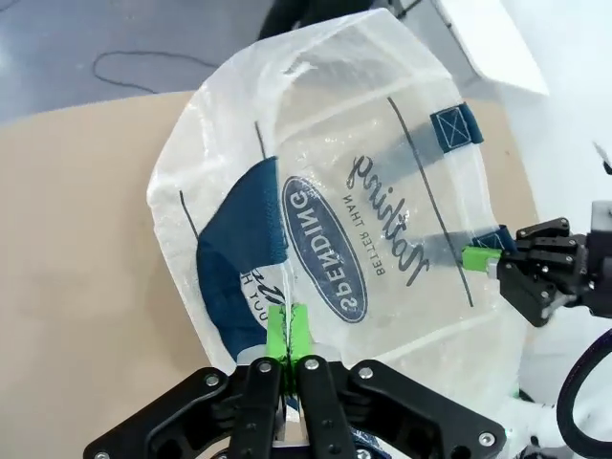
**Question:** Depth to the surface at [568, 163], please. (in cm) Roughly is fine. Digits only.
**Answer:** 106

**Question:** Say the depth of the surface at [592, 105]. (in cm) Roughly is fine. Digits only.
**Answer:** 89

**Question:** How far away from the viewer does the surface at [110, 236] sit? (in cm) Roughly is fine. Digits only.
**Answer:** 35

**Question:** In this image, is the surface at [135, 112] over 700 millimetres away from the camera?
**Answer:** no

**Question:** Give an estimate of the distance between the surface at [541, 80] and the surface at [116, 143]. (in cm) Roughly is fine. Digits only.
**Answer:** 139

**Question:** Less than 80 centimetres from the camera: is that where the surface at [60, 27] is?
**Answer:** no

